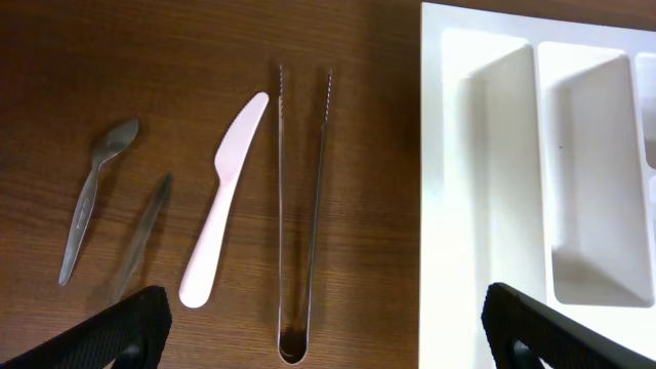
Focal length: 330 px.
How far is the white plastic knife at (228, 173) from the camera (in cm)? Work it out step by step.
Physical span ≈ 16.4 cm
Opposite edges: (188, 307), (250, 100)
Apparent span = sqrt((250 - 188)^2 + (307 - 100)^2) = 216 px
Distance = focal length * physical span / apparent span = 330 * 16.4 / 216 = 25.1 cm
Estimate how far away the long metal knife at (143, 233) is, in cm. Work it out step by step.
Physical span ≈ 9.8 cm
Opposite edges: (113, 301), (170, 175)
Apparent span = sqrt((170 - 113)^2 + (301 - 175)^2) = 138 px
Distance = focal length * physical span / apparent span = 330 * 9.8 / 138 = 23.4 cm
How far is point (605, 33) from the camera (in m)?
0.265
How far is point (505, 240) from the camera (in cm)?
26.0
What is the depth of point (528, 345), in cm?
7.6
